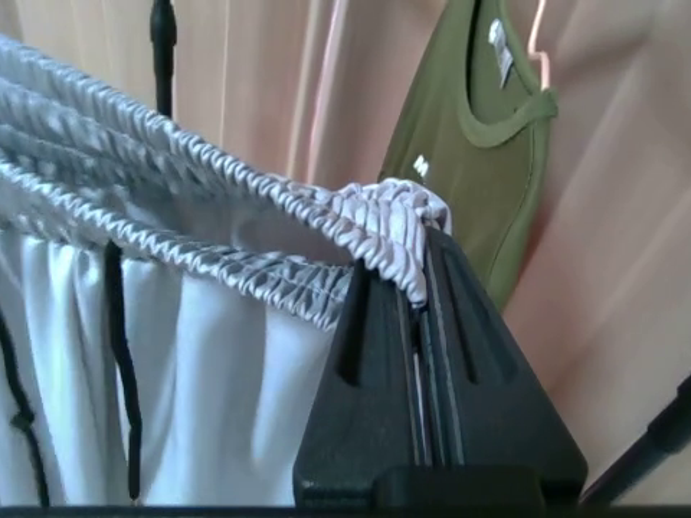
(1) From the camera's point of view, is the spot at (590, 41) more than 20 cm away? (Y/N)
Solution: Y.
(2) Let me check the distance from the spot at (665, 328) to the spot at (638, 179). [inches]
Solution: 6.5
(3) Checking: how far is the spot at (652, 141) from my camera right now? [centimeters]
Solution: 38.6
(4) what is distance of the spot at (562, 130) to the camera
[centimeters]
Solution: 42.8
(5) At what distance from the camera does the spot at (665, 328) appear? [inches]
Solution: 17.9
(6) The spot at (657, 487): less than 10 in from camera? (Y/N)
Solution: N.
